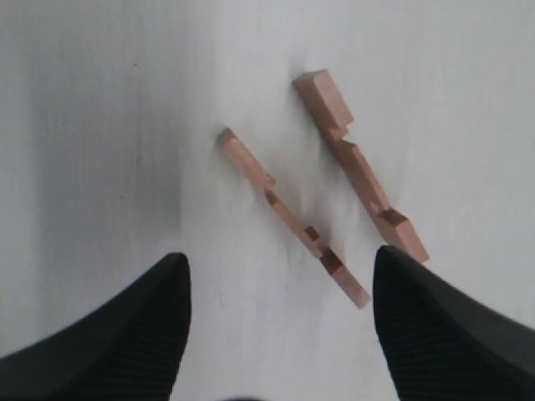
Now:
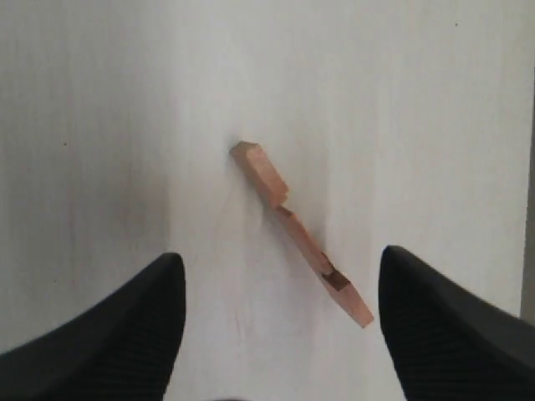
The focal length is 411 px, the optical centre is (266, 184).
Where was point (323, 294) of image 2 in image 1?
[373, 234]
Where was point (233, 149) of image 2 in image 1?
[296, 79]
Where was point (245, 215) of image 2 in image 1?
[303, 149]
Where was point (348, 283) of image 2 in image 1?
[404, 220]
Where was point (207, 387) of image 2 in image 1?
[256, 311]
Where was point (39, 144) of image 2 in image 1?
[112, 62]
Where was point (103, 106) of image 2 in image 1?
[173, 27]
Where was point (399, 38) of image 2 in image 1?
out of view
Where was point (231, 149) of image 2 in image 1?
[294, 79]
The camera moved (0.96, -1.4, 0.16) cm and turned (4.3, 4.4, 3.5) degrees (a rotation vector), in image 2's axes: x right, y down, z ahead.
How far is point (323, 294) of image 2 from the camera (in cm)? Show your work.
In image 1: (373, 234)
Lens distortion: small
Without the rotation = (373, 234) rotated by (-4.3, -4.4, -3.5) degrees = (345, 259)
Parallax in y = 259 - 294 = -35 px
Pixels from centre = 259 - 184 = 75 px
Depth = (focal length * move down - pixels from centre * move ahead) / parallax = (411 * (-1.4) - 75 * 0.16) / (-35) = (-575.4 - 12) / (-35) = -587.4 / (-35) = 16.8 cm
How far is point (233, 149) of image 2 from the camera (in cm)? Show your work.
In image 1: (296, 79)
Lens distortion: small
Without the rotation = (296, 79) rotated by (-4.3, -4.4, -3.5) degrees = (259, 111)
Parallax in y = 111 - 149 = -38 px
Pixels from centre = 111 - 184 = -73 px
Depth = (focal length * move down - pixels from centre * move ahead) / parallax = (411 * (-1.4) - (-73) * 0.16) / (-38) = (-575.4 - (-11.68)) / (-38) = -563.72 / (-38) = 14.8 cm
